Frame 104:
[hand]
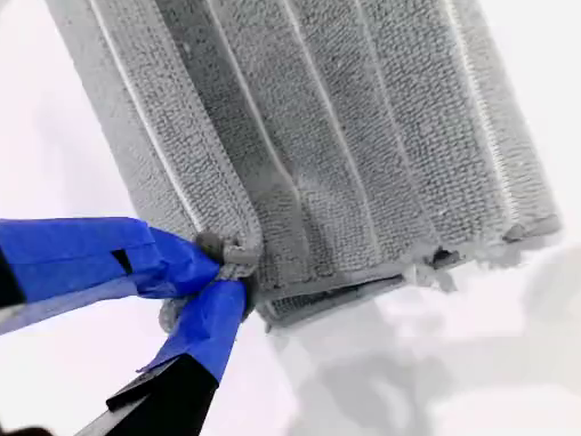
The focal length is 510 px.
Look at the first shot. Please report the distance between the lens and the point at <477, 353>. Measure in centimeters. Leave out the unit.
15.1

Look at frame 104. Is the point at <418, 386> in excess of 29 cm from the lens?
no

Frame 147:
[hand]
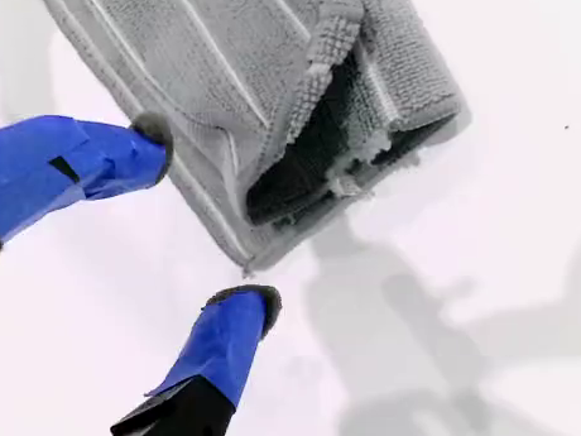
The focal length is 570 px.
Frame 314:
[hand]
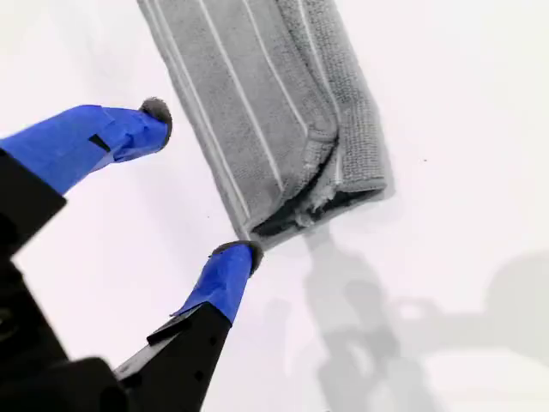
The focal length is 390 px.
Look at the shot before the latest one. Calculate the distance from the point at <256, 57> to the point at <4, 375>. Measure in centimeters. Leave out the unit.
20.8

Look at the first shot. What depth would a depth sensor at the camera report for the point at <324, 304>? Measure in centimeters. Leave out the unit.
16.9

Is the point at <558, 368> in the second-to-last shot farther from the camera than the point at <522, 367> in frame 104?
yes

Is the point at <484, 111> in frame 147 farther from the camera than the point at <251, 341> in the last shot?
no

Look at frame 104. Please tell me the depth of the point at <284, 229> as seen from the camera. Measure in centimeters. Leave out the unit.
15.6

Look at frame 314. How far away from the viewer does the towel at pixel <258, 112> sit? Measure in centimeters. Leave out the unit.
20.6

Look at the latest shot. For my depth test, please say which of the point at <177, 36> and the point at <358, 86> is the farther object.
point at <177, 36>

